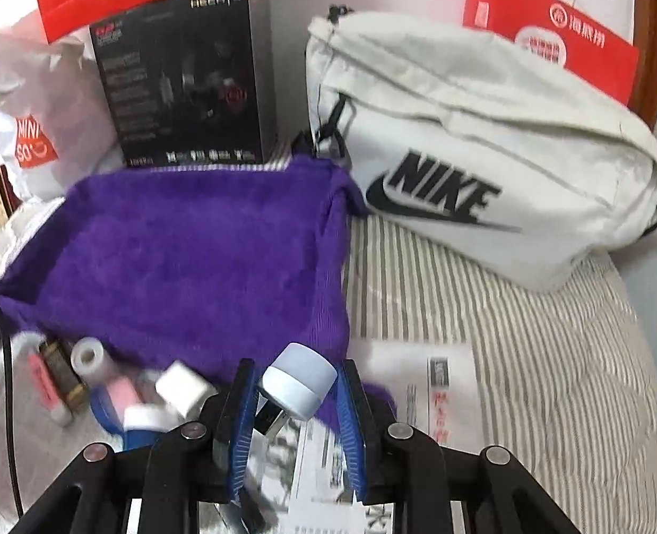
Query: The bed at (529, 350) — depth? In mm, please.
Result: 223 millimeters.
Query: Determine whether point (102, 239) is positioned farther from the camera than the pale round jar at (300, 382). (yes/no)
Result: Yes.
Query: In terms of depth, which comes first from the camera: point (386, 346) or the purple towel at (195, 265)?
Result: Point (386, 346).
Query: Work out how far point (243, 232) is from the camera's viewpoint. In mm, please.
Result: 296 millimeters.
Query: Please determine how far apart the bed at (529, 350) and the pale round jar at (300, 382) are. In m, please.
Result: 0.214 meters.
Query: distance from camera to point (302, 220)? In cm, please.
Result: 30.4 centimeters.
